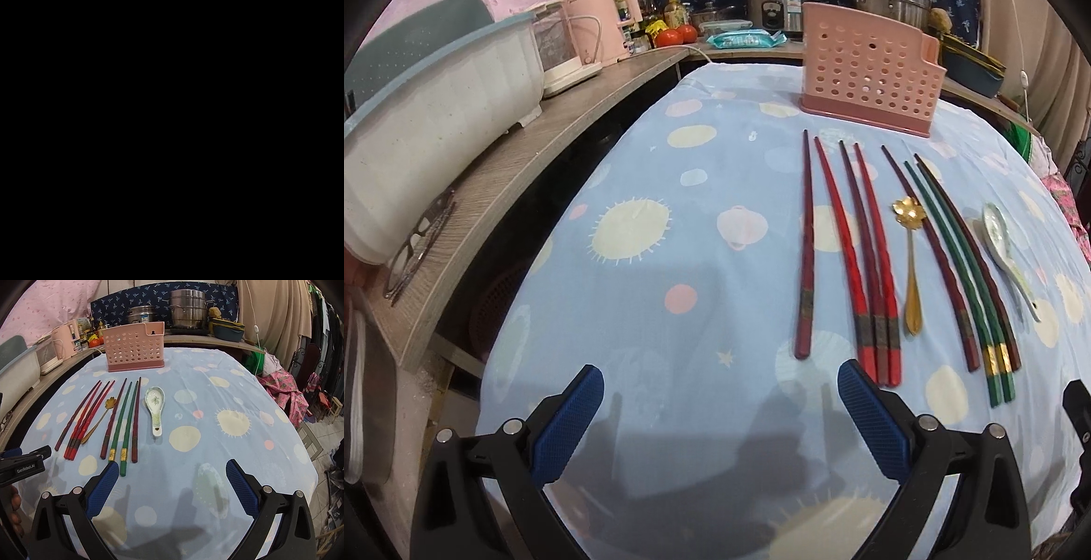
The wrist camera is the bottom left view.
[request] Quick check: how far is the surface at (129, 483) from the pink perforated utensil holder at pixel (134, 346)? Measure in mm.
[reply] 351 mm
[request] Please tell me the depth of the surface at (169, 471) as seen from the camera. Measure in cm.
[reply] 15.9 cm
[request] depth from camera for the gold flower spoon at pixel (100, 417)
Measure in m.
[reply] 0.229 m
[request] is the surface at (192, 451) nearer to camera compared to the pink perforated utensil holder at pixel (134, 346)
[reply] yes
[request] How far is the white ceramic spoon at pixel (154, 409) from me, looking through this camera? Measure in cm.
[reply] 23.5 cm
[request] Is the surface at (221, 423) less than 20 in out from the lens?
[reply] yes
